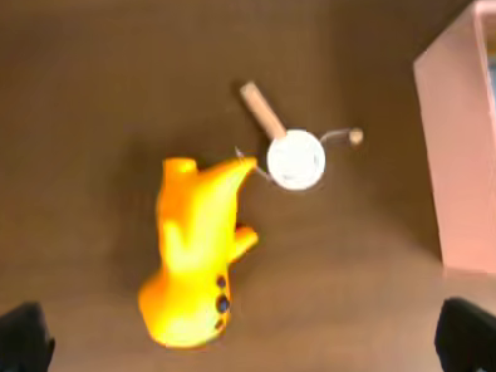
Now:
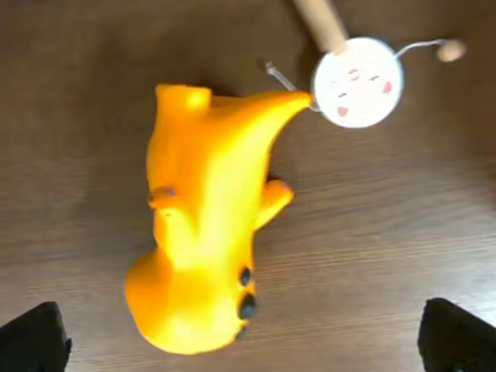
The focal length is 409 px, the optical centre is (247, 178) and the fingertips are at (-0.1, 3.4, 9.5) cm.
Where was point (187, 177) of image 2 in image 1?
[181, 211]
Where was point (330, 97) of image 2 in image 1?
[278, 168]
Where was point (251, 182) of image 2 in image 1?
[223, 215]
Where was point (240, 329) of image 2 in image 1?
[220, 323]
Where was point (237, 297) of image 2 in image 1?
[216, 296]
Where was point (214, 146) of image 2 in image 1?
[198, 192]
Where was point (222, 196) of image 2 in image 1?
[204, 223]
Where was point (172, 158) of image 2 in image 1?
[172, 200]
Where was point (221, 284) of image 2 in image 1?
[204, 286]
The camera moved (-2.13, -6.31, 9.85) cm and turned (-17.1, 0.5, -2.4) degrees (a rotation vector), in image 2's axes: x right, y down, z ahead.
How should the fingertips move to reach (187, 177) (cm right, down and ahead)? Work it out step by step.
In image 1: (181, 211)
Lens distortion: small
With the camera's turn undone = (181, 211) rotated by (17.1, -0.5, 2.4) degrees = (177, 84)
Disparity in y = 84 - 177 = -93 px
Pixels from centre = 84 - 178 = -94 px
Depth = (focal length * move down - pixels from centre * move ahead) / disparity = (409 * (-6.31) - (-94) * 9.85) / (-93) = (-2580.79 - (-925.9)) / (-93) = -1654.89 / (-93) = 17.8 cm
Right of the camera = (x - centre x) * depth / focal length = (187 - 247) * 17.8 / 409 = -2.6 cm
Down from the camera = (y - centre y) * depth / focal length = (177 - 178) * 17.8 / 409 = 0.0 cm
From the fingertips = (right, down, depth) - fingertips = (-2.6, 0.0, 17.8) - (-0.1, 3.4, 9.5) = (-2.5, -3.4, 8.3) cm
Would the fingertips close on that exact spot? no
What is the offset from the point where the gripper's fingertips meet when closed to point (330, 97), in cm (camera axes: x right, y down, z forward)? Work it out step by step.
In image 1: (278, 168)
Lens distortion: small
With the camera's turn undone = (278, 168) rotated by (17.1, -0.5, 2.4) degrees = (279, 43)
Disparity in y = 43 - 97 = -54 px
Pixels from centre = 43 - 178 = -135 px
Depth = (focal length * move down - pixels from centre * move ahead) / disparity = (409 * (-6.31) - (-135) * 9.85) / (-54) = (-2580.79 - (-1329.75)) / (-54) = -1251.04 / (-54) = 23.2 cm
Right of the camera = (x - centre x) * depth / focal length = (330 - 247) * 23.2 / 409 = 4.7 cm
Down from the camera = (y - centre y) * depth / focal length = (97 - 178) * 23.2 / 409 = -4.6 cm
From the fingertips = (right, down, depth) - fingertips = (4.7, -4.6, 23.2) - (-0.1, 3.4, 9.5) = (4.8, -8.0, 13.7) cm
Would the fingertips close on that exact spot? no
